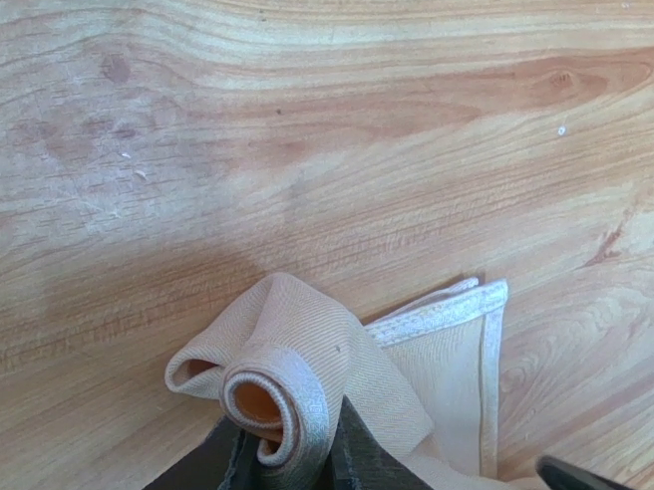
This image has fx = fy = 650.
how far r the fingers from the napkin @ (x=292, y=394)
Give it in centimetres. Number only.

3.8

